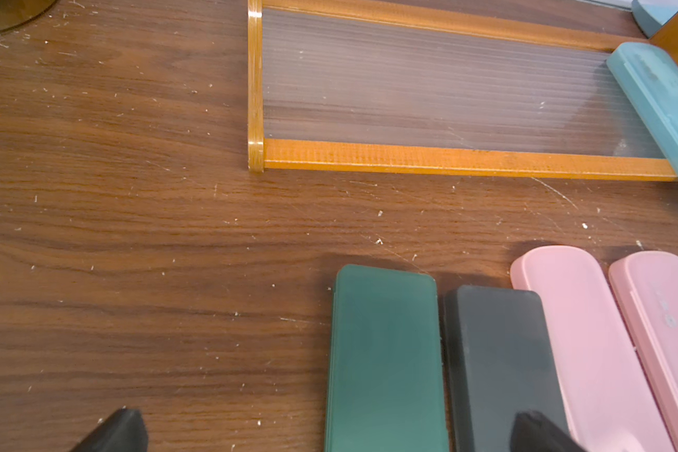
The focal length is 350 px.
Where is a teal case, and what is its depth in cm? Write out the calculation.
Position in the image: (385, 431)
Opposite edges: (328, 384), (443, 384)
Apparent span = 443 - 328 = 115 px
True span ~ 7.1 cm
Distance = focal length * true span / apparent span = 350 * 7.1 / 115 = 21.6 cm
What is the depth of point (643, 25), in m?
0.50
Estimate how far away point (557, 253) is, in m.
0.28
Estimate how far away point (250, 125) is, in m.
0.25
